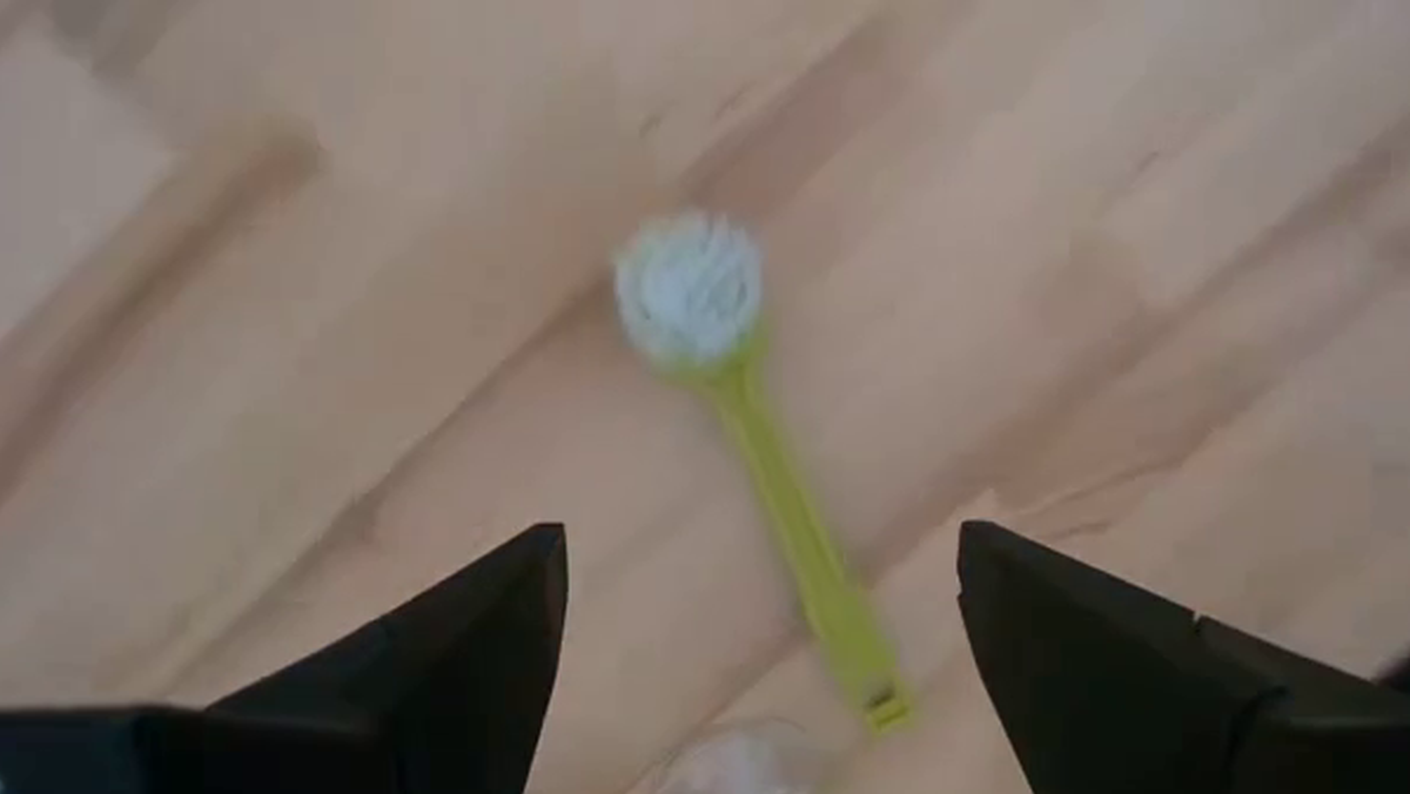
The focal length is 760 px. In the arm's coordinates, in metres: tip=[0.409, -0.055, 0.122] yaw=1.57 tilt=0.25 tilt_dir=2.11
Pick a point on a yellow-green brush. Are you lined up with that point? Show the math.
Yellow-green brush: at (689, 259)
Spot straight below the gripper: (642, 401)
Gap right in the image ≈ 0.009 m
Gap up in the image ≈ 0.042 m
Image right, in the arm's axes = (cos(yaw), sin(yaw)) = (cos(1.57), sin(1.57)) = (0.001, 1.000)
Image up, in the arm's axes = (-sin(yaw), cos(yaw)) = (-1.000, 0.001)
Move = gap right * image right + gap up * image up = 0.009 * (0.001, 1.000) + 0.042 * (-1.000, 0.001) = (-0.042, 0.009) m
Goal = tip + move = (0.409, -0.055) + (-0.042, 0.009) = (0.367, -0.046) m
Length of the move = sqrt((-0.042)^2 + 0.009^2) = 0.043 m
Lined up (within 0.02 m)? 0.043 >= 0.02, so no
